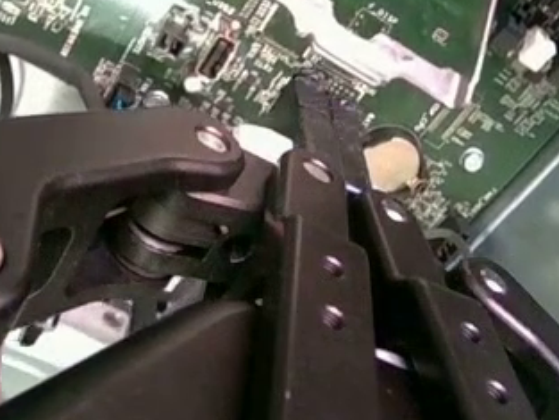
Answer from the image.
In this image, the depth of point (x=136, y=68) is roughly 0.207 m.
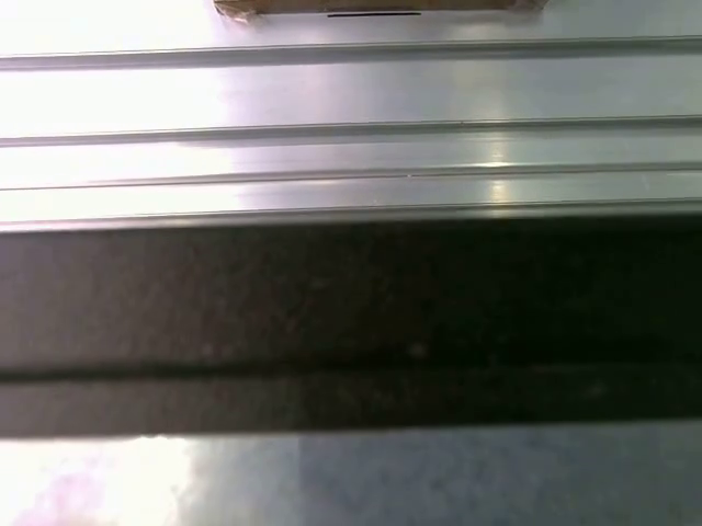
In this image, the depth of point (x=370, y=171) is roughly 0.206 m.
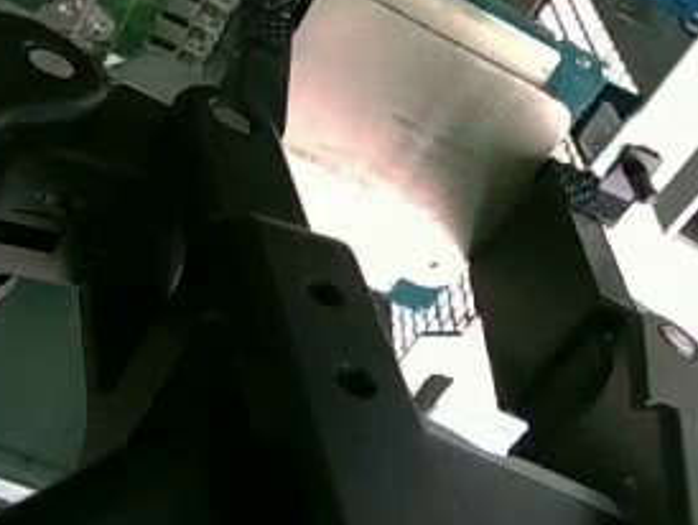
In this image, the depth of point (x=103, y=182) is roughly 0.102 m.
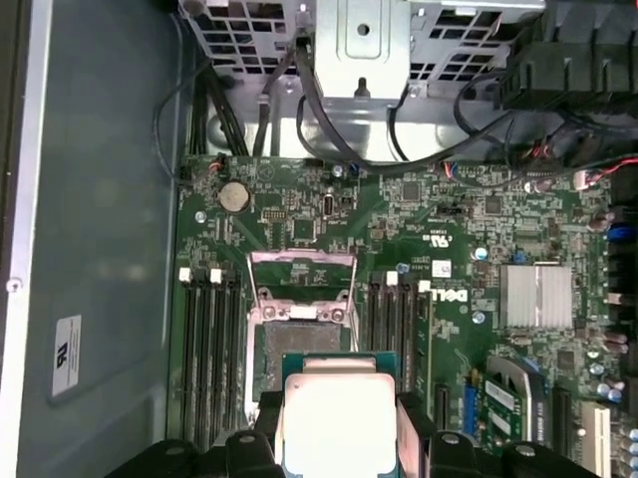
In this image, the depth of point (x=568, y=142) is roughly 0.274 m.
